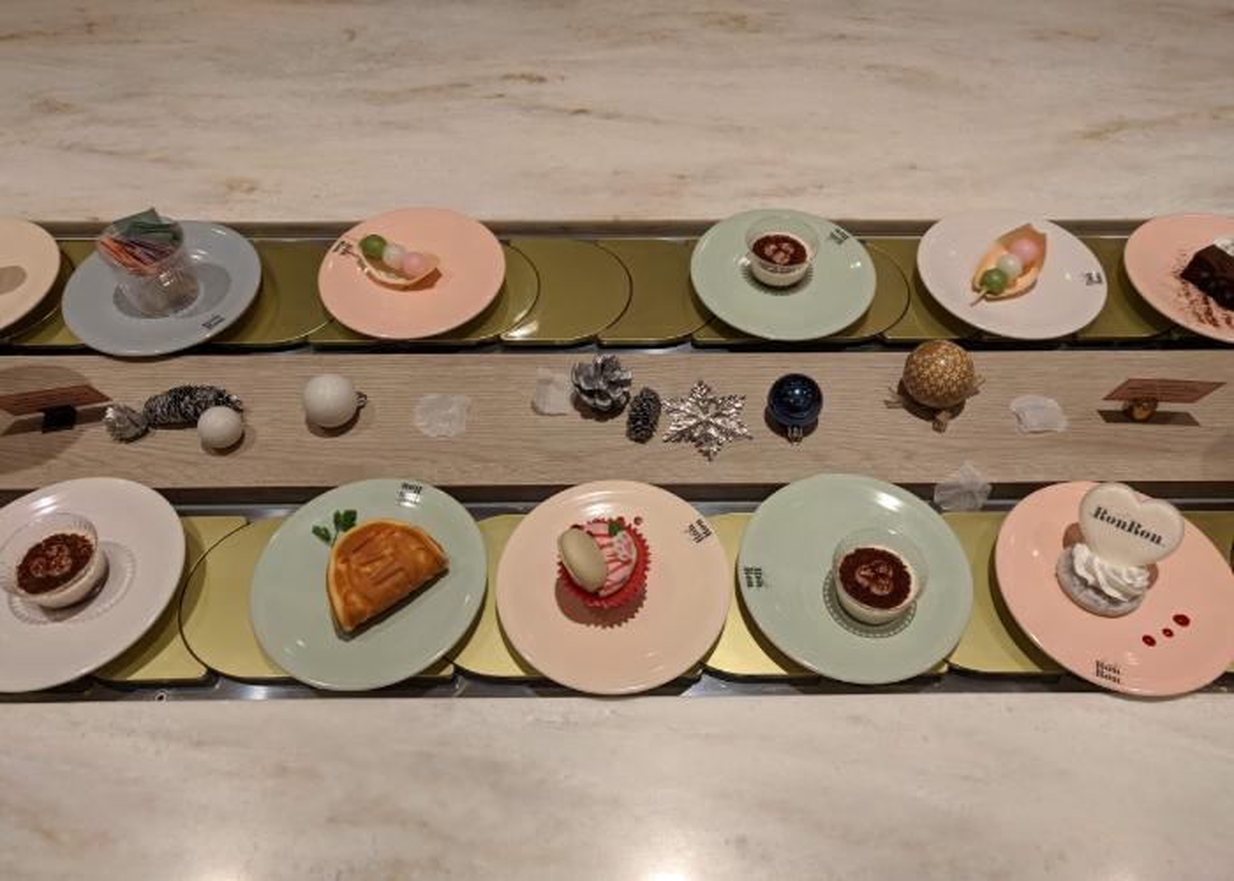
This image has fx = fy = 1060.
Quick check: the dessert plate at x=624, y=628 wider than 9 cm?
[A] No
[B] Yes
[B]
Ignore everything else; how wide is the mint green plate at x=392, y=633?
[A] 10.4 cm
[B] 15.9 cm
[B]
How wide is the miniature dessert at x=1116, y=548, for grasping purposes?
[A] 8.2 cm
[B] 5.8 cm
[B]
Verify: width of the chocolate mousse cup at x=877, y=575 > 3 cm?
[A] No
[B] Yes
[B]
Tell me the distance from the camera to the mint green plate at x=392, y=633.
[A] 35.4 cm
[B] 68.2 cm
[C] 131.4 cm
[B]
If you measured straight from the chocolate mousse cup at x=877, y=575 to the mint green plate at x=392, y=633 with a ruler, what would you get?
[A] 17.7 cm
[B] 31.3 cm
[B]
